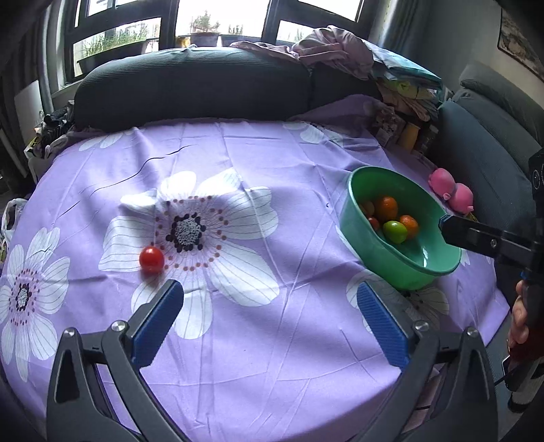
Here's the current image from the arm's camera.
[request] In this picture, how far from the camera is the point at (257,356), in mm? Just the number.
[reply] 168
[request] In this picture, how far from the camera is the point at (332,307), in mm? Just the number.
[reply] 203
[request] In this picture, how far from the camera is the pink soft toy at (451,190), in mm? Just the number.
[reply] 451
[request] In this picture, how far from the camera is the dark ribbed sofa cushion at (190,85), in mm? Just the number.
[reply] 441
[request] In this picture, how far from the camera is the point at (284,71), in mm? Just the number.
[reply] 499
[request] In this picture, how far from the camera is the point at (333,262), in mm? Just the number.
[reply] 221
